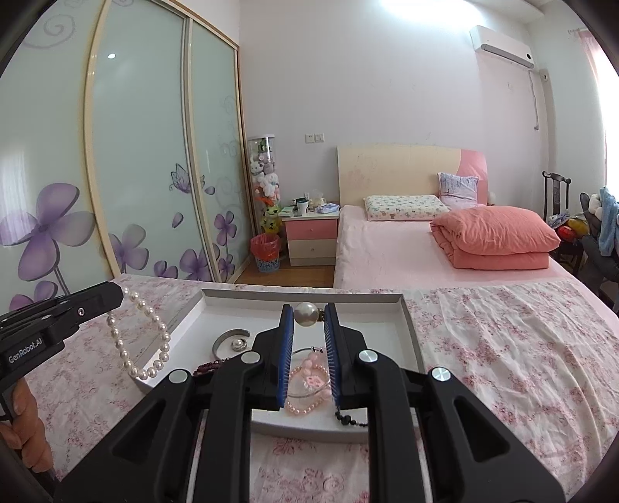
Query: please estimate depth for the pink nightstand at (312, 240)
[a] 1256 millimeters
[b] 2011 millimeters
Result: b
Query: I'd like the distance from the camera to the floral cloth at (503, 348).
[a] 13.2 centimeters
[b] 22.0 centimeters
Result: b
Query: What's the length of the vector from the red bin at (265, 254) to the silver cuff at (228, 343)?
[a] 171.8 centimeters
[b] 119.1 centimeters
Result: a
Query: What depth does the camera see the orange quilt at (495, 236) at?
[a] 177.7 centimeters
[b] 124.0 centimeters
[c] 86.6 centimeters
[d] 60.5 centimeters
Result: c
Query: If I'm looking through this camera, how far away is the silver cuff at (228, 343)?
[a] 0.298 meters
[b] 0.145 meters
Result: a
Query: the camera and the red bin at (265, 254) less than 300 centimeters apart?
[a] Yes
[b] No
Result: a
